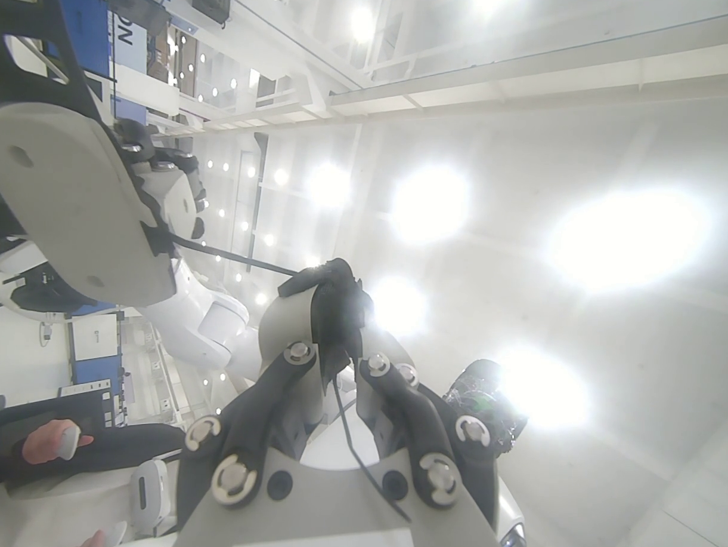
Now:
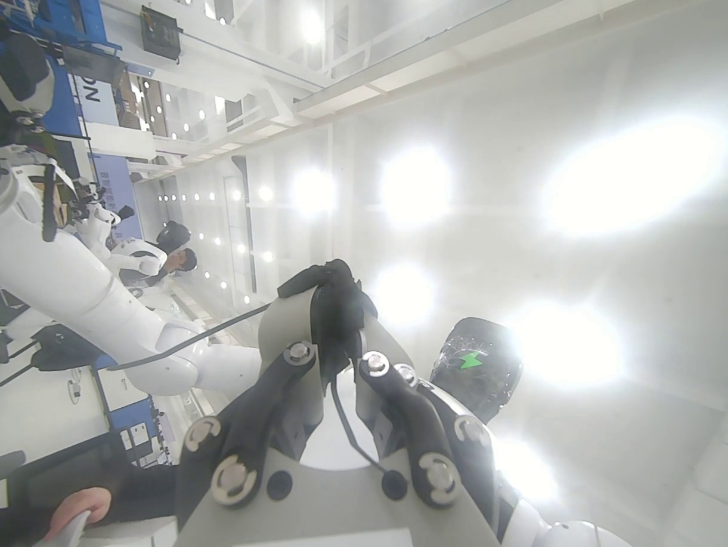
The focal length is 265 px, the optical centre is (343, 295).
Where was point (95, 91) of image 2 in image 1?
[129, 32]
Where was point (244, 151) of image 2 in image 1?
[268, 131]
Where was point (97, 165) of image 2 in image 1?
[117, 109]
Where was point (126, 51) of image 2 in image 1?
[173, 3]
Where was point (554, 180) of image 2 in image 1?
[562, 230]
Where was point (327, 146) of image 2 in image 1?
[351, 144]
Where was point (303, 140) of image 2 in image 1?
[330, 134]
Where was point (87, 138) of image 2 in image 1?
[114, 80]
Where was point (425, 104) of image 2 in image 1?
[456, 128]
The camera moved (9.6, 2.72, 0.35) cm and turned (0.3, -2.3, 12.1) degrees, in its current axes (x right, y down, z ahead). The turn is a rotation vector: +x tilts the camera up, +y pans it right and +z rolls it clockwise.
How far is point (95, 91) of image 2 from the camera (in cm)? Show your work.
Same point in image 1: (129, 32)
Lens distortion: small
Without the rotation = (129, 32) rotated by (-0.3, 2.3, -12.1) degrees = (99, 91)
Disparity in x = 99 − 95 = 4 px, too small to triangulate
Depth by eye ≈ 453.0 cm
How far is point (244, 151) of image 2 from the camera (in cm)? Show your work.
Same point in image 1: (268, 131)
Lens distortion: small
Without the rotation = (268, 131) rotated by (-0.3, 2.3, -12.1) degrees = (248, 153)
Disparity in x = 248 − 244 = 4 px, too small to triangulate
Depth by eye ≈ 647.7 cm
